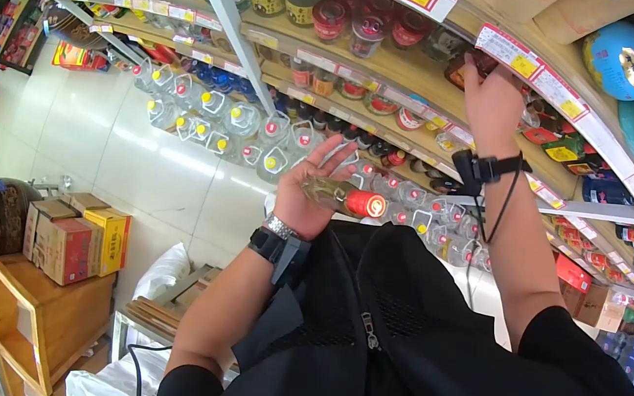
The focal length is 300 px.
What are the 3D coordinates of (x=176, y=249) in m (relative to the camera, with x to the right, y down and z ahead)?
(-0.735, 0.247, 1.426)

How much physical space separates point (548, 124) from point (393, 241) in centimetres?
43.0

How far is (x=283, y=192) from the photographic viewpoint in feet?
1.335

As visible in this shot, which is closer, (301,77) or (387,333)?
(387,333)

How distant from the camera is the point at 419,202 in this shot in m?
1.287

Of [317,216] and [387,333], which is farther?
[317,216]

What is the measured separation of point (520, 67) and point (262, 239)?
402 millimetres

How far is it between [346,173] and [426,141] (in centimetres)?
51.1

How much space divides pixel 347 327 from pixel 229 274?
0.190 metres

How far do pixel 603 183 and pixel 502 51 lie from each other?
54.0 centimetres

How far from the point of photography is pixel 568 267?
0.969 meters

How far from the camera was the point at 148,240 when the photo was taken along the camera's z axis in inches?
59.31

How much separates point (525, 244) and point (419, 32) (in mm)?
405

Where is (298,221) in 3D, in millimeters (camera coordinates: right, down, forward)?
(-26, 32, 410)

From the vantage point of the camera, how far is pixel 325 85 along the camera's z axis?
2.434 ft

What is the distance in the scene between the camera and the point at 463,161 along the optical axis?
401 millimetres

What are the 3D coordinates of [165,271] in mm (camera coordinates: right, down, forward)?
(-701, 311, 1216)

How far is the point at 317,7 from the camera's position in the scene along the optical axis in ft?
1.471

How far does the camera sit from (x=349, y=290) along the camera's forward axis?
316mm

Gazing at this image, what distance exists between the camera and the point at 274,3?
494 mm
